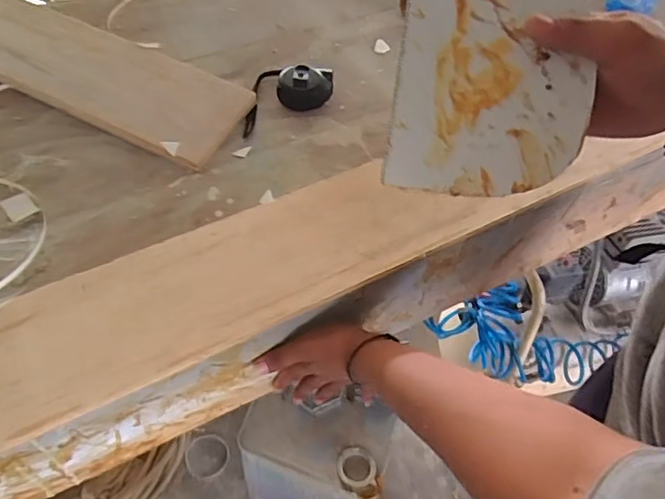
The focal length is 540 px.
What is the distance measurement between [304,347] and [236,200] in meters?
0.168

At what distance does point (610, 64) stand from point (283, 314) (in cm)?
30.6

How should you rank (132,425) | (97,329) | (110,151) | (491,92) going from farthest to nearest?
(110,151) > (132,425) > (97,329) > (491,92)

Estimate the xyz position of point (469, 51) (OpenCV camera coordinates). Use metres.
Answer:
(0.088, -0.129, 0.349)

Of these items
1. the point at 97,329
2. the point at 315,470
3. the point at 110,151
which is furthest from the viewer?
the point at 315,470

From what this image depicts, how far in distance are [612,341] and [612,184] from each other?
57.6cm

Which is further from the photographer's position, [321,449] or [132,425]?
[321,449]

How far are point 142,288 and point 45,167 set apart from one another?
0.702 feet

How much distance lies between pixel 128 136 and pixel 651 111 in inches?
19.96

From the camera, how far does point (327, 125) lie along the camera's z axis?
2.115ft

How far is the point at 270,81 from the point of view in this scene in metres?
0.678

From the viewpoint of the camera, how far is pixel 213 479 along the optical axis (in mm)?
1180

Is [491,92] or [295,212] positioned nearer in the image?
[491,92]

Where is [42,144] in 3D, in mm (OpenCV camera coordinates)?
(-335, -121, 592)

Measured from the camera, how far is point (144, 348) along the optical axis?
446mm

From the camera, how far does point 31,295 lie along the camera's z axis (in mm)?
469

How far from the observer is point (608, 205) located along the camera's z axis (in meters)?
0.719

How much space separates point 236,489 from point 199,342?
0.818 m

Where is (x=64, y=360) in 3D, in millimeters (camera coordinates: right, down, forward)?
(-220, 91, 435)

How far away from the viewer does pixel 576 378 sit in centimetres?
112.0

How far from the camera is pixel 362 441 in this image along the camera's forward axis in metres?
0.908

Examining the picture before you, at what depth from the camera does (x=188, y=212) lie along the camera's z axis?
1.809 ft

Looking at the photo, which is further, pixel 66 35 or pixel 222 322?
pixel 66 35
